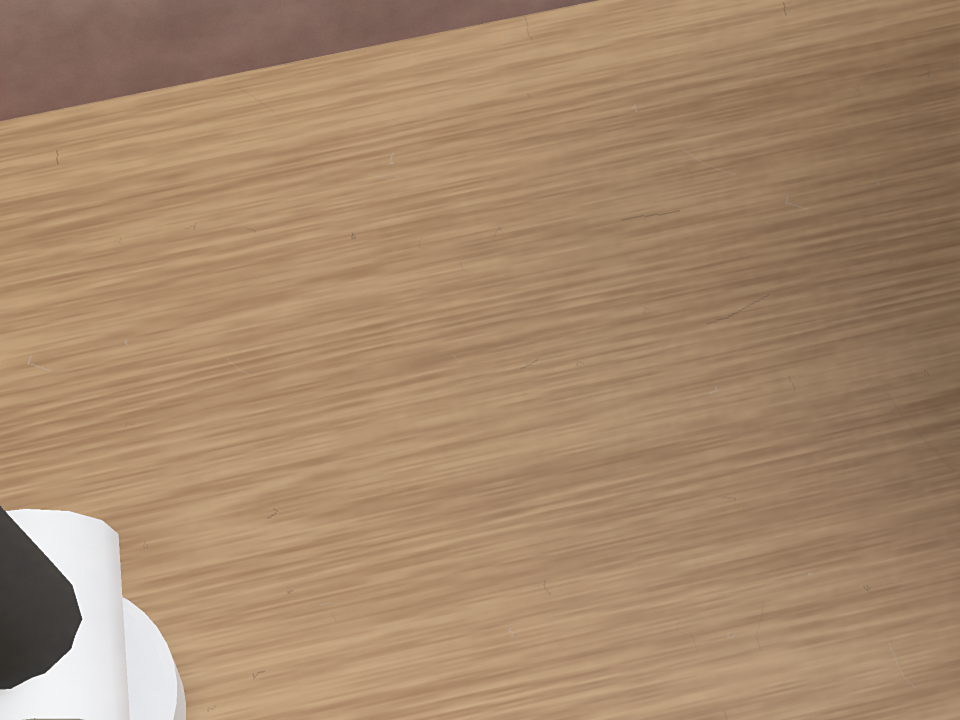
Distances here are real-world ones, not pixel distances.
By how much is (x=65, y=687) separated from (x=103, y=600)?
3.6 cm

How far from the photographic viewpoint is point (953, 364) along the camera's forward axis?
0.92 meters

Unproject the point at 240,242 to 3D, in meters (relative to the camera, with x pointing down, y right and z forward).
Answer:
(-0.047, -0.096, 0.939)

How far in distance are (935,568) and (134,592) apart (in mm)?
300

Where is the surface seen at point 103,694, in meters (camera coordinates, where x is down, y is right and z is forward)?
(0.107, -0.120, 0.750)

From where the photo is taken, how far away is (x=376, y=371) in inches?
36.03

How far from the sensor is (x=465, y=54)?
97.6 cm

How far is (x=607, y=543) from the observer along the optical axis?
0.89 metres

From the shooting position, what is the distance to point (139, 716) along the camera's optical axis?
822 mm

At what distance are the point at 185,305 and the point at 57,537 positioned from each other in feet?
0.61

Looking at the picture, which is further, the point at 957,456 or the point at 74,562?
the point at 957,456

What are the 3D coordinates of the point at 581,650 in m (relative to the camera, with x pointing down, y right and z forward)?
(0.107, 0.038, 0.867)

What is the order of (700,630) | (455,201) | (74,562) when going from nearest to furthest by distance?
(74,562) → (700,630) → (455,201)

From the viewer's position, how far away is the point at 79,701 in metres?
0.74

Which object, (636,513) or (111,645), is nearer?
(111,645)

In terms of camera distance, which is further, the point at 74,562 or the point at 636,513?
the point at 636,513

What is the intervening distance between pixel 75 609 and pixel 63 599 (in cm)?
1.4

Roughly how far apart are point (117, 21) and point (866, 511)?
1.429 ft

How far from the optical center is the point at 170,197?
948 mm

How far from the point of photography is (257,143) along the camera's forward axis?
958 mm

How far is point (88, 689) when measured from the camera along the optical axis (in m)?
0.74

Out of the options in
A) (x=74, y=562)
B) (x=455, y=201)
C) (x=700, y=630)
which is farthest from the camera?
(x=455, y=201)

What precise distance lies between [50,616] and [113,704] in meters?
0.04
